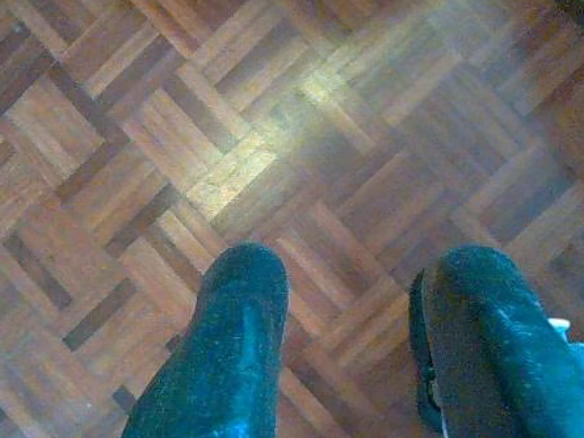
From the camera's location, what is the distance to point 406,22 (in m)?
0.662

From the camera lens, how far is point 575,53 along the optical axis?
634 mm

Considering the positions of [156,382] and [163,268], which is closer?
[156,382]

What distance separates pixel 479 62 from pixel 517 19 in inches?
2.75

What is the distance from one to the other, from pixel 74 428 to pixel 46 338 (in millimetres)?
122

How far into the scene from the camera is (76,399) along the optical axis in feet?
2.262

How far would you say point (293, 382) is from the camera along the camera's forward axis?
0.656 metres

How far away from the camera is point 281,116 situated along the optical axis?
0.676 meters

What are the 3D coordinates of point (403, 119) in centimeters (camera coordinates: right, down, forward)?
(13.7, -12.1, 65.5)

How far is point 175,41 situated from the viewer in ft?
2.295

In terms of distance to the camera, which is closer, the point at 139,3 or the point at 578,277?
the point at 578,277

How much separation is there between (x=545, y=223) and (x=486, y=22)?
257 millimetres

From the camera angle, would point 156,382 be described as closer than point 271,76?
Yes

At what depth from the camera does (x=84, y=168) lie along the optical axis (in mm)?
707

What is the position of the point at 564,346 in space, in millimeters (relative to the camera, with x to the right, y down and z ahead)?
(34, 16, 64)

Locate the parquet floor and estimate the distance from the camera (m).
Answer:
(156, 130), 0.696 m

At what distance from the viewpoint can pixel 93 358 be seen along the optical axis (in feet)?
2.264

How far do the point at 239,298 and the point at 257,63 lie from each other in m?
0.642
